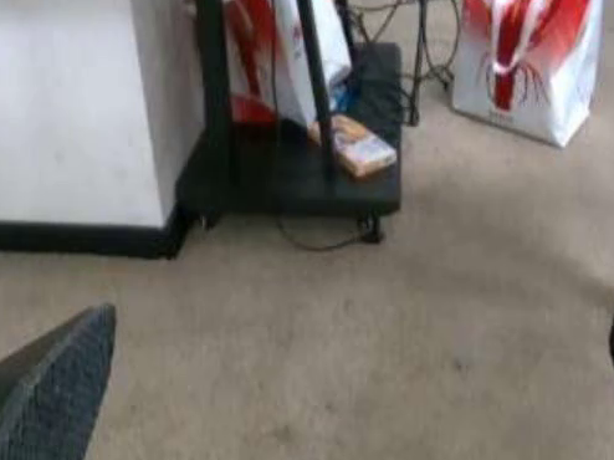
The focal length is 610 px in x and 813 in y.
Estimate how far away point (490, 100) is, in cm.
141.4
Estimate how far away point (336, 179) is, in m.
1.12
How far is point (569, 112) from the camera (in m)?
1.35
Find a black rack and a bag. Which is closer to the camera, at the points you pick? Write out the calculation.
Black rack: pixel (264, 169), depth: about 115.0 cm
Bag: pixel (528, 49), depth: about 130.2 cm
Compare the depths: 115.0 < 130.2
Closer to the camera: black rack
